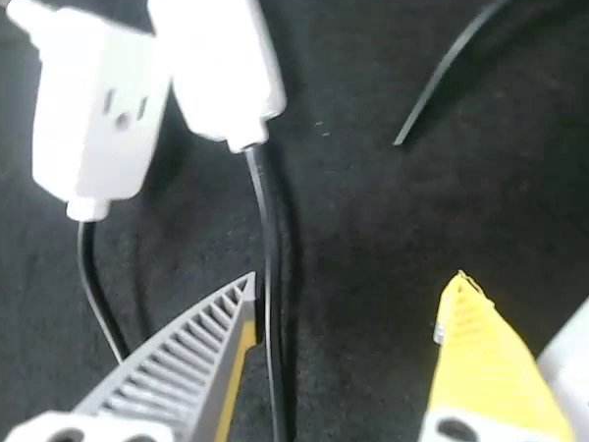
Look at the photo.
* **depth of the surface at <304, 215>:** 14.0 cm
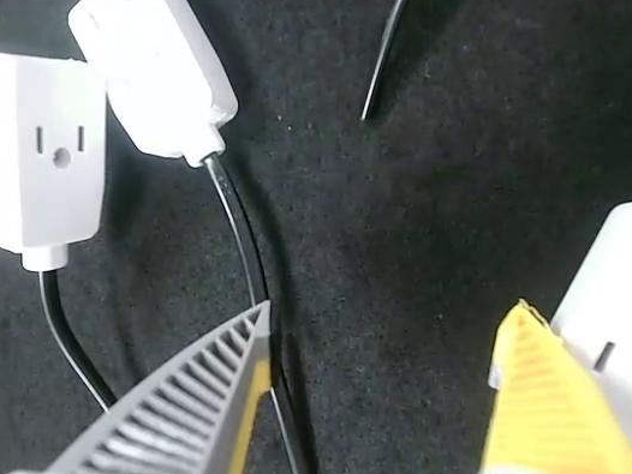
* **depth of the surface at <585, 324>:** 11.4 cm
